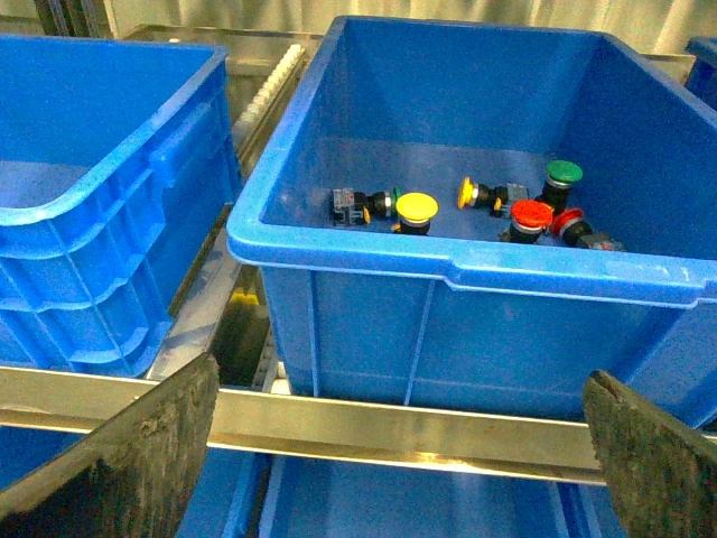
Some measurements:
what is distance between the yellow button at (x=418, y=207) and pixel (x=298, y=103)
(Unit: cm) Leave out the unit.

15.2

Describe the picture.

A gripper faces a blue plastic bin holding several red, yellow and green button-like parts, with more blue bins around it on a metal rack.

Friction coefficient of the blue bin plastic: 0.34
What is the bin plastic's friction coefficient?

0.34

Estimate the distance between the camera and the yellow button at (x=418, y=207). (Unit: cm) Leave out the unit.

44.4

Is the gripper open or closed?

The gripper is open.

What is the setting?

It is a metal rack holding blue plastic bins.

